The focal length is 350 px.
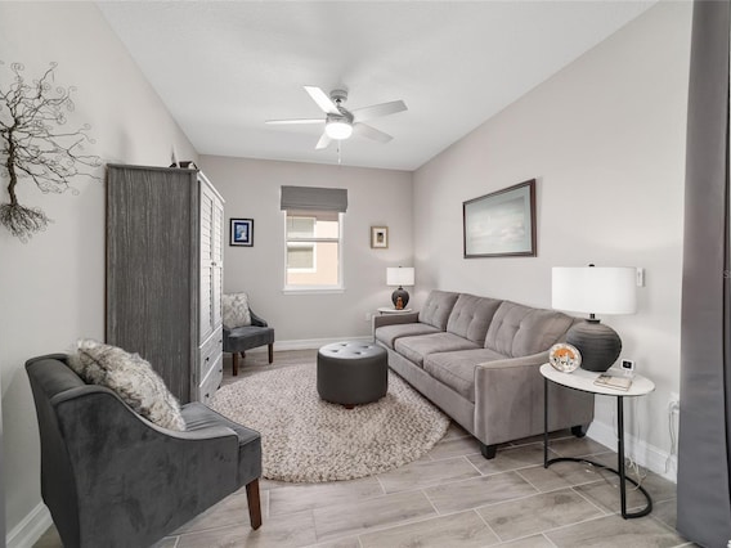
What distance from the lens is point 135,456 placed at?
121 cm

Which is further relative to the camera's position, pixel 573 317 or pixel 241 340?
pixel 241 340

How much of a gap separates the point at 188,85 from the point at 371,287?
3.45 metres

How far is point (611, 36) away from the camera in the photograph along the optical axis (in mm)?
2354

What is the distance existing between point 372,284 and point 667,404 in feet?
12.3

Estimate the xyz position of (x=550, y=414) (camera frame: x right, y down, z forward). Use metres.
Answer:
(1.24, 0.95, 2.36)

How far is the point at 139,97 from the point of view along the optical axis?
2663 millimetres

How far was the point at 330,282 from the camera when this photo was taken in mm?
5313

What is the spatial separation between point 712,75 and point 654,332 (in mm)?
1377

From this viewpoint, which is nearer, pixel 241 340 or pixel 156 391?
pixel 156 391

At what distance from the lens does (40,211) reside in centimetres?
156

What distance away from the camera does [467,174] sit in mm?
4080

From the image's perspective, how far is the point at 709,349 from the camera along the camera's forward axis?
5.00ft

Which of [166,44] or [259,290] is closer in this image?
[166,44]

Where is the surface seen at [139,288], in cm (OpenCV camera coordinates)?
(-142, 9, 214)

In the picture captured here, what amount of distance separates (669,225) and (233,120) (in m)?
3.77

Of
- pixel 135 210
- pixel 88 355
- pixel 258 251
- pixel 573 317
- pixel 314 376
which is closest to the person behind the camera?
pixel 88 355

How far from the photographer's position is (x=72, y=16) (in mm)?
1795

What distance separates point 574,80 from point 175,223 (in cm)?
306

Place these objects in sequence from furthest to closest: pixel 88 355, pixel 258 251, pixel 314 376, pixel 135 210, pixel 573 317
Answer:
pixel 258 251 → pixel 314 376 → pixel 573 317 → pixel 135 210 → pixel 88 355

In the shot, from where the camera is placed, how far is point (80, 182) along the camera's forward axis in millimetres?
1873

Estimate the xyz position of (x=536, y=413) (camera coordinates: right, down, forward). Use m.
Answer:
(1.13, 0.93, 2.33)

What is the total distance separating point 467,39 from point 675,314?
2.15 m
